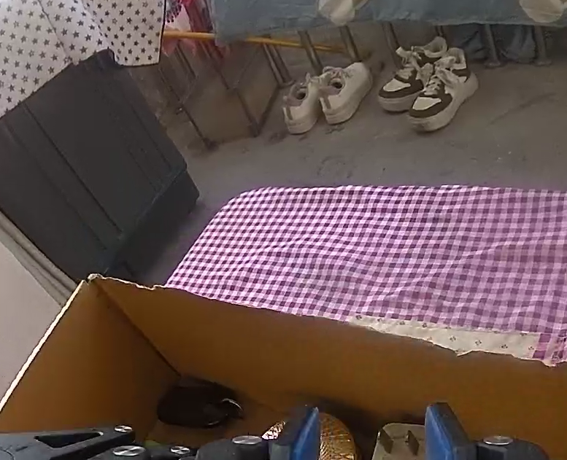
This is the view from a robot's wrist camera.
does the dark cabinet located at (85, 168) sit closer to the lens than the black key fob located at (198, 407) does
no
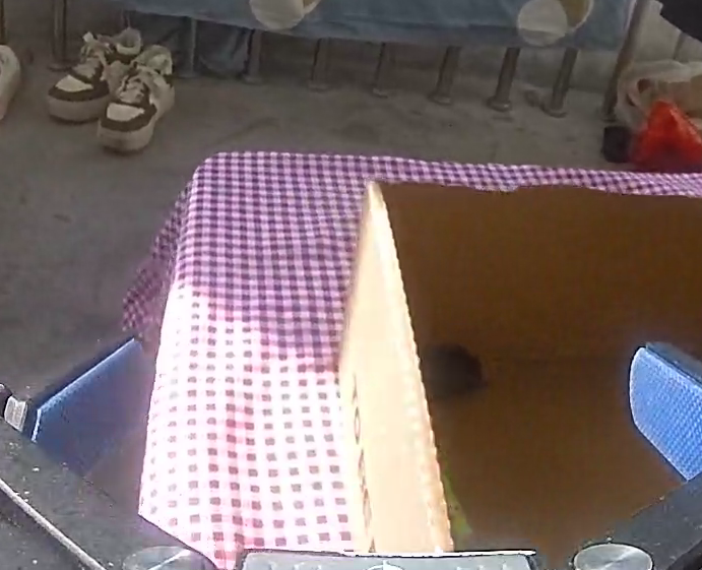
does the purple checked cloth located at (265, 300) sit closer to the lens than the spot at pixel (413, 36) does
yes
